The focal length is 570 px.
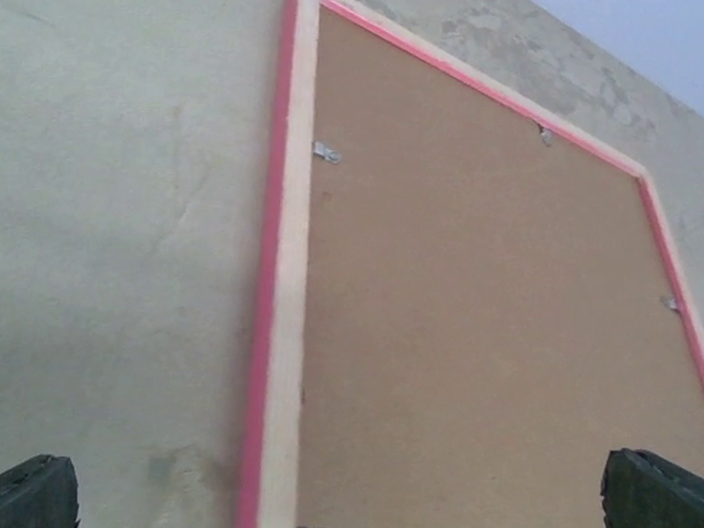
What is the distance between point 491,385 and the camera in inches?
10.91

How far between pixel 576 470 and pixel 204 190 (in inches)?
8.87

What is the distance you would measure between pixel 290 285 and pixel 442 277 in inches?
3.68

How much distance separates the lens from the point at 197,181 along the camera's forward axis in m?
0.251

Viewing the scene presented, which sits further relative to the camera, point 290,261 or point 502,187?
point 502,187

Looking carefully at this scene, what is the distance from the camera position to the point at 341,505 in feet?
0.688

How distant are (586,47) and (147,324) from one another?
55.4 centimetres

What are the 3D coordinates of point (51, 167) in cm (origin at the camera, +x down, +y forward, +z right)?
(-3.8, 21.7, -11.7)

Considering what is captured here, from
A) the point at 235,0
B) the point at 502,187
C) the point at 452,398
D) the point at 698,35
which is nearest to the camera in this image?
the point at 452,398

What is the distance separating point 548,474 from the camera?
0.271 meters

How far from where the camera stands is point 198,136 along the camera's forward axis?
0.865ft

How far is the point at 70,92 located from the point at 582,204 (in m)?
0.336

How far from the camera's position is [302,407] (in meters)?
0.217

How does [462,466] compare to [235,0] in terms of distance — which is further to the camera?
[235,0]

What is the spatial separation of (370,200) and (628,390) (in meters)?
0.195

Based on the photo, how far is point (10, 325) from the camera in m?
0.183

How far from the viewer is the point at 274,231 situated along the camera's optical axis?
9.68 inches

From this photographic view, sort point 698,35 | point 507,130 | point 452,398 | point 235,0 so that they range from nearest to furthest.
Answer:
point 452,398
point 235,0
point 507,130
point 698,35

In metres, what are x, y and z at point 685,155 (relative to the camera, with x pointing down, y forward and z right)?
(-0.113, 0.607, 0.348)

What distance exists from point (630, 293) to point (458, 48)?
22.0cm

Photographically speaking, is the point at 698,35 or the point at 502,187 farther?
the point at 698,35

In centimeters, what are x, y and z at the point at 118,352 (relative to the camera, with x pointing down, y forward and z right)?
(3.1, 19.8, -8.3)

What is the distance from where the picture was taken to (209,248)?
0.782ft
